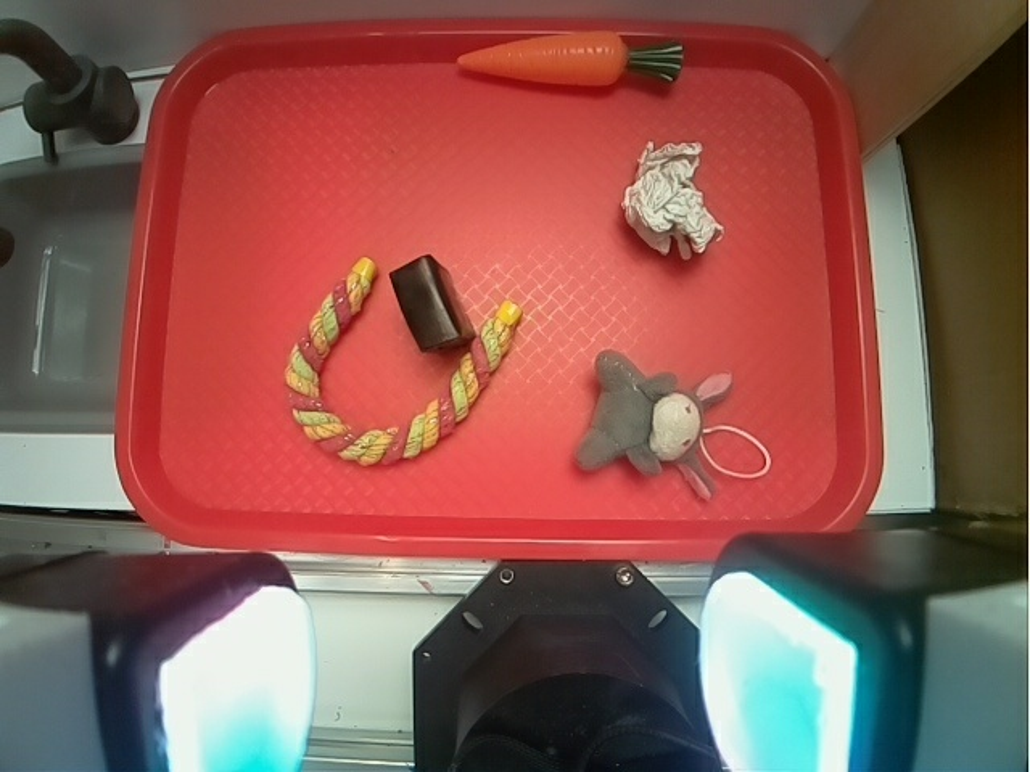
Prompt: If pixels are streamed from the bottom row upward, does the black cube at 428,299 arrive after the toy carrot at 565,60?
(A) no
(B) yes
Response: A

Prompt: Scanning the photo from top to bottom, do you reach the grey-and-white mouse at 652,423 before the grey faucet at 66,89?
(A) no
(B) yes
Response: A

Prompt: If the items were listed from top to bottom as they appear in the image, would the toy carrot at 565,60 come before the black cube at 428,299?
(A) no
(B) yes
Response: B

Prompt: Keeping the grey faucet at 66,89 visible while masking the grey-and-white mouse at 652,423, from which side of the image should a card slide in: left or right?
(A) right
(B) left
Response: A

